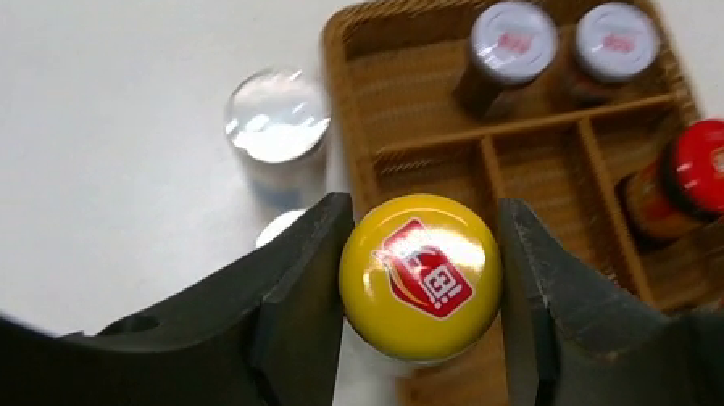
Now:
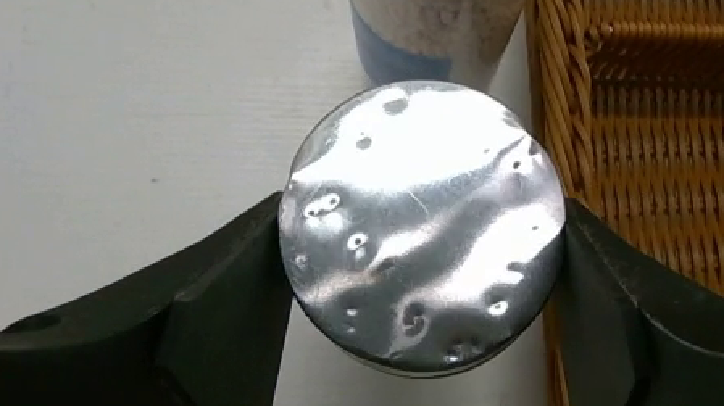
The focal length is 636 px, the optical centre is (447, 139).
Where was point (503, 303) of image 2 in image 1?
moved
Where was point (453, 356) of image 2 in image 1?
moved
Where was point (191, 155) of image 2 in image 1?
[158, 263]
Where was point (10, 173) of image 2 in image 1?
[46, 298]
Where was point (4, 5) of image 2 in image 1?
[16, 197]
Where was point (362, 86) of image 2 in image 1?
[252, 201]
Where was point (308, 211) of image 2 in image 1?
moved
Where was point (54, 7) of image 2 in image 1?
[50, 192]
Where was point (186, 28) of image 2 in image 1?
[138, 188]
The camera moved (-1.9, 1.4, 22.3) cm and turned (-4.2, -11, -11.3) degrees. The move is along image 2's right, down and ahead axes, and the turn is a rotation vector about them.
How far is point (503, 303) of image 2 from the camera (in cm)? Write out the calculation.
Match in image 1: it moved, so can't triangulate
Estimated depth ≈ 11.7 cm
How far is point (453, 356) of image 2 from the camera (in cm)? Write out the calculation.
Match in image 1: it moved, so can't triangulate
Estimated depth ≈ 11.6 cm
